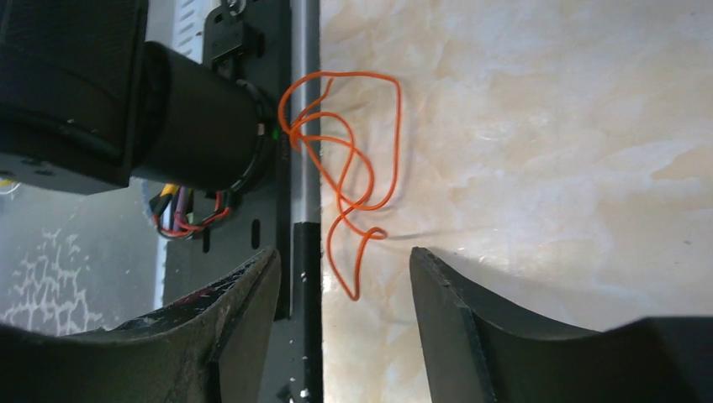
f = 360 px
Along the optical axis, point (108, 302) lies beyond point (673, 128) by 16 cm.
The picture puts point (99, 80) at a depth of 11 cm.
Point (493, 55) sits 15 cm from the camera.
